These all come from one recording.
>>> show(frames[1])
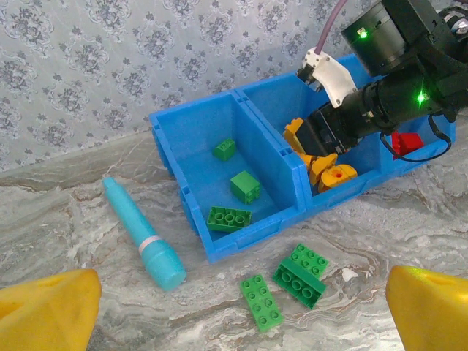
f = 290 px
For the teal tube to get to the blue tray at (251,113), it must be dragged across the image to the right.
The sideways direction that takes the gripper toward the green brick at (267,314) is right.
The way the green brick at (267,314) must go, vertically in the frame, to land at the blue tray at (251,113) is up.
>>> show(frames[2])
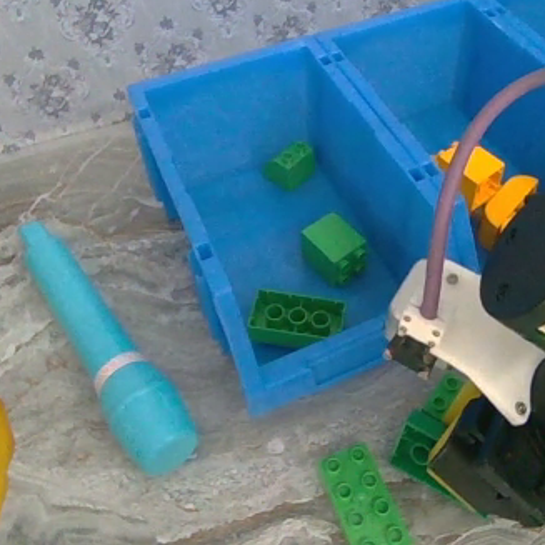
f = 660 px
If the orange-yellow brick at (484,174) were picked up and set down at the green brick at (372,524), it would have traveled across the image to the left.
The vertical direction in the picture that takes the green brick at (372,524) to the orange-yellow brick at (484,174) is up.
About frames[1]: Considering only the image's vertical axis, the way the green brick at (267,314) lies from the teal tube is down.
